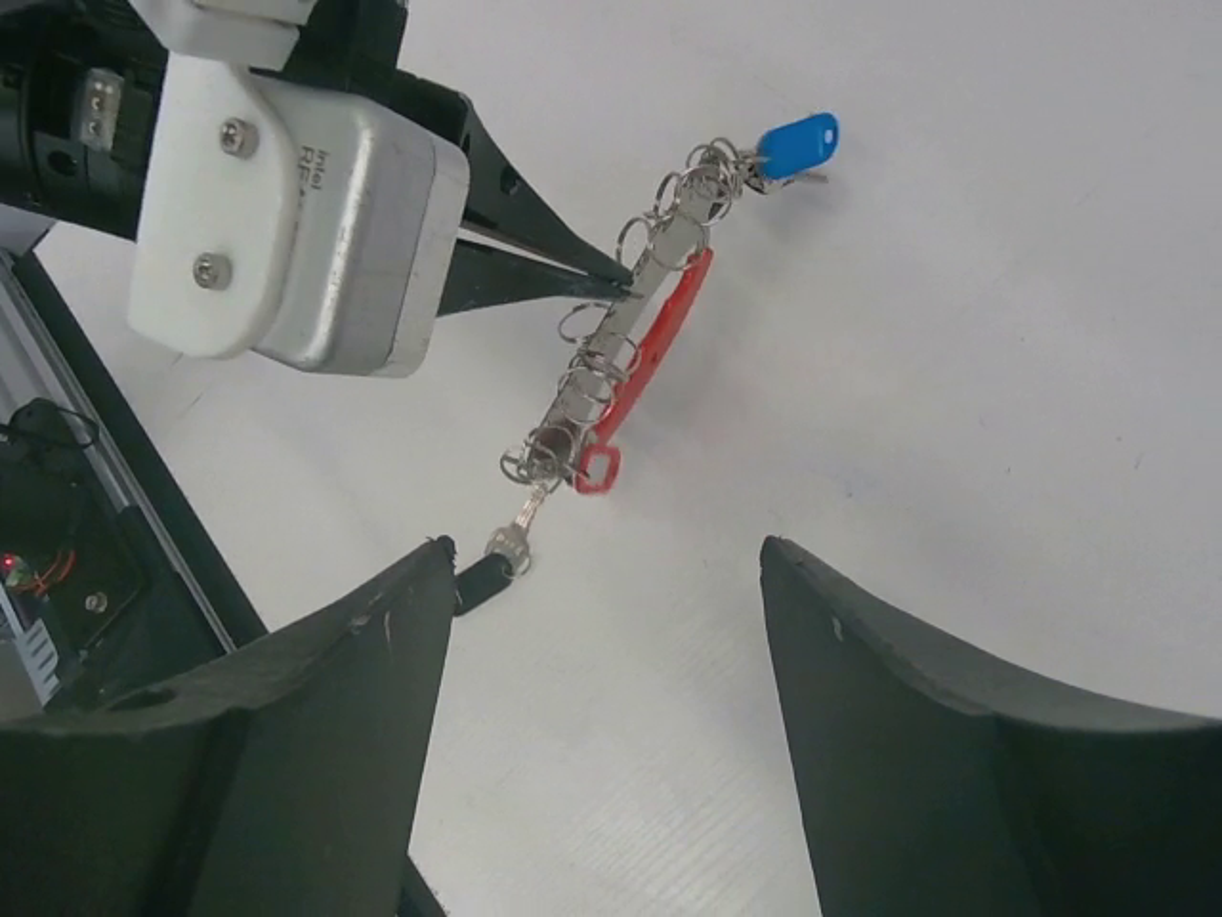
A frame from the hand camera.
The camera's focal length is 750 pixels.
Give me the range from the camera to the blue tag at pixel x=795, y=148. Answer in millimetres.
323 millimetres
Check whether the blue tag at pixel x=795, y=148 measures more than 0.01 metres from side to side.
yep
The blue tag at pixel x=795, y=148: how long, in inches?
1.4 inches
